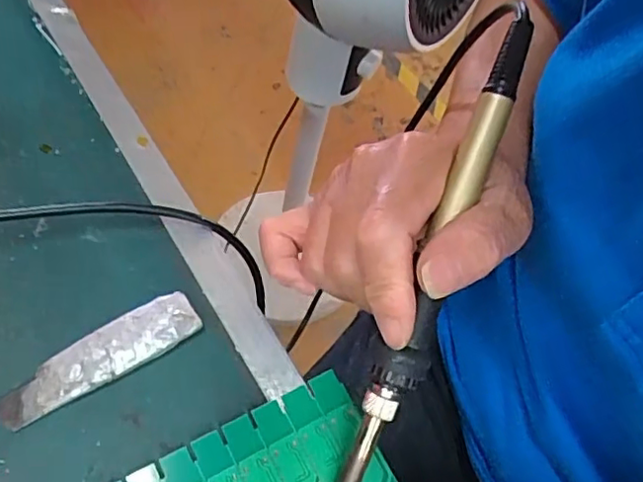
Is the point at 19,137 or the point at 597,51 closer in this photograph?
the point at 597,51

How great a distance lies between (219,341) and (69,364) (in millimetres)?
68

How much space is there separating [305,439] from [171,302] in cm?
8.9

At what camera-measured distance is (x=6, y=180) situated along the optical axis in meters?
0.310

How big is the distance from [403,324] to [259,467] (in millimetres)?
87

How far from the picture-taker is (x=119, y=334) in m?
0.268

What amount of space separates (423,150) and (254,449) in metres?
0.137

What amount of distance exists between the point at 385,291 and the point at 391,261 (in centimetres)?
1.1

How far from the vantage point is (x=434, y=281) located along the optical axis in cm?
20.6

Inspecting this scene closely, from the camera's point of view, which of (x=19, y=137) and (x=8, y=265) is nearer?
(x=8, y=265)

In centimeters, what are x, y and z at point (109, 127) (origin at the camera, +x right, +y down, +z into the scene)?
(-12.1, -6.4, 33.4)

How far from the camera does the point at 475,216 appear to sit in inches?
8.73

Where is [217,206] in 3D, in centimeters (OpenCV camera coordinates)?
(-21.5, -6.9, 122.3)

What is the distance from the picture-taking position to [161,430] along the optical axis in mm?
257

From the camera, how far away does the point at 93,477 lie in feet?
0.795

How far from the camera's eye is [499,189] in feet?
0.786

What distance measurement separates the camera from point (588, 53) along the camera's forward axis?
0.272m

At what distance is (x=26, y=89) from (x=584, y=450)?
0.364 meters

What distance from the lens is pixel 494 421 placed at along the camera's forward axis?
362 mm

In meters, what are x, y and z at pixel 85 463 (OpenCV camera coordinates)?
(-0.099, 0.094, 0.244)
